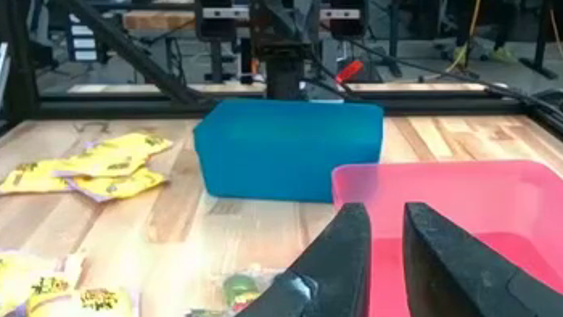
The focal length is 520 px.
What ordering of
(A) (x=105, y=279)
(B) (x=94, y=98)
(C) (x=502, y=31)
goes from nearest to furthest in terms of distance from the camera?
(A) (x=105, y=279) → (B) (x=94, y=98) → (C) (x=502, y=31)

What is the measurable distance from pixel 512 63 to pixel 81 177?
4.16 m

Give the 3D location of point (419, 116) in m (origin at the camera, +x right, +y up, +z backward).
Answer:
(0.206, 0.062, -0.763)

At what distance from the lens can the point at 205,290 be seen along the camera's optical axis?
39.6 centimetres

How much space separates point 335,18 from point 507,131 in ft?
0.99

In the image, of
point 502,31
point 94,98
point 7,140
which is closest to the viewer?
point 7,140

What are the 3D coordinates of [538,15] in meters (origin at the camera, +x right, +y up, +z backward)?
(2.159, 1.207, -4.137)

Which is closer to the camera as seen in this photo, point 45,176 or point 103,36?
point 45,176

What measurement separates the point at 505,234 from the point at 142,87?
603 millimetres

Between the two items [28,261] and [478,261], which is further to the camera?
[28,261]

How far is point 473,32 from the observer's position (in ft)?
13.90

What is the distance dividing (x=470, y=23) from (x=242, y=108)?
4.12m

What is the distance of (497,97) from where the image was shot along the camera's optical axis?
785 millimetres

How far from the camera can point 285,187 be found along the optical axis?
1.694 feet

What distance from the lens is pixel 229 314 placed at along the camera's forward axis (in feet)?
1.15

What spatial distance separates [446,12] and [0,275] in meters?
4.48

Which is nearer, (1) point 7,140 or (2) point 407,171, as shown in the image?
(2) point 407,171

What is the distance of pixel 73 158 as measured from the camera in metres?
0.62

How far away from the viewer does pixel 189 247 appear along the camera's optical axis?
453mm

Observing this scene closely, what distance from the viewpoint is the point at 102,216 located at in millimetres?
505

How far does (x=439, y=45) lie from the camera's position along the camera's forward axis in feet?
14.60

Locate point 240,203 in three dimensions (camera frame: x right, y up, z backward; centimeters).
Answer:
(-3.8, -4.3, -52.1)

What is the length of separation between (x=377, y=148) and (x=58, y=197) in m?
0.31
